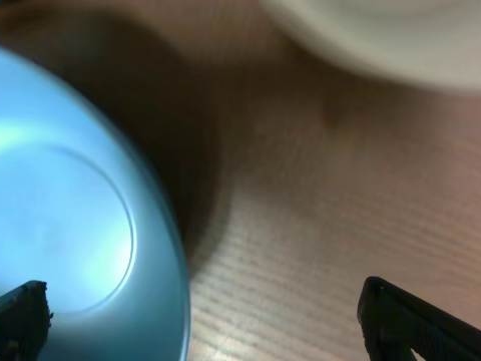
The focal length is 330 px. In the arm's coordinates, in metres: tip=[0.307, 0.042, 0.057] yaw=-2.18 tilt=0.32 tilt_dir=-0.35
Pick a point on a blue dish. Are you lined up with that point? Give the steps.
Blue dish: pixel (19, 199)
Going straight down, the gripper lands at: (194, 292)
Gap right in the picture: about -0.099 m
Gap up in the picture: about 0.013 m
Picture right, in the arm's axes = (cos(yaw), sin(yaw)) = (cos(-2.18), sin(-2.18)) = (-0.572, -0.820)
Picture up, in the arm's axes = (-sin(yaw), cos(yaw)) = (0.820, -0.572)
Move = gap right * picture right + gap up * picture up = -0.099 * (-0.572, -0.820) + 0.013 * (0.820, -0.572) = (0.067, 0.074) m
Goal = tip + move = (0.307, 0.042) + (0.067, 0.074) = (0.374, 0.116) m
Length of the move = sqrt(0.067^2 + 0.074^2) = 0.100 m
Lined up (within 0.02 m)? 0.100 >= 0.02, so no
